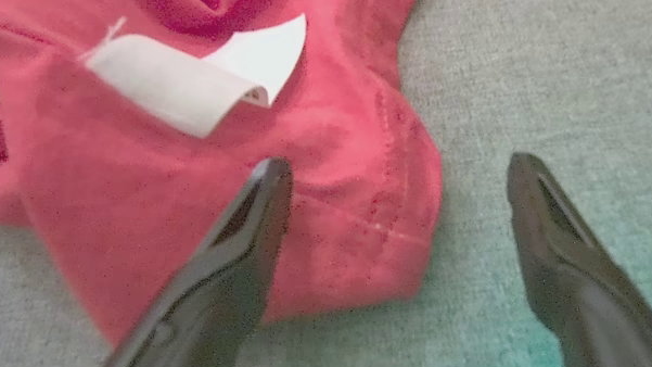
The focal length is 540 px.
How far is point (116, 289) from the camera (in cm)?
10.0
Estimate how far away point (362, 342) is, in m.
0.109
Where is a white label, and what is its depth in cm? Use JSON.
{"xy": [186, 76], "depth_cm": 10.6}
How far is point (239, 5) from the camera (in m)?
0.158
